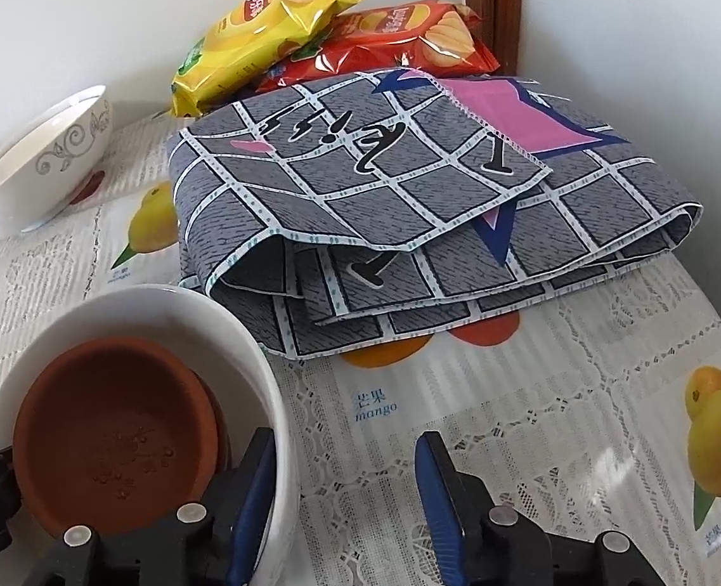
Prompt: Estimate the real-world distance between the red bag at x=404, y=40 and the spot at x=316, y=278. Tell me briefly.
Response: 0.220 metres

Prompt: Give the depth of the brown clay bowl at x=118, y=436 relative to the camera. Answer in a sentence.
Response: It's 0.105 metres away.

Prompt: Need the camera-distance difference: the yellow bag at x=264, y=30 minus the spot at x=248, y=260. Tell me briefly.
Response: 0.096 metres more distance.

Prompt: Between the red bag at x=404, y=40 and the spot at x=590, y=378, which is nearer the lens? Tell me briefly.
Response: Should be the spot at x=590, y=378.

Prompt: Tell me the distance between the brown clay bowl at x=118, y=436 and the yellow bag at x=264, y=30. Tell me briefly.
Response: Approximately 0.291 metres.

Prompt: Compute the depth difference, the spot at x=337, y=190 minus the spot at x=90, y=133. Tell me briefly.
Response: -0.073 metres, approximately.

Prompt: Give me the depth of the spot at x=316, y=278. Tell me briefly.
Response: 0.155 metres from the camera.

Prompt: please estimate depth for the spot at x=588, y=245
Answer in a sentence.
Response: It's about 0.156 metres away.

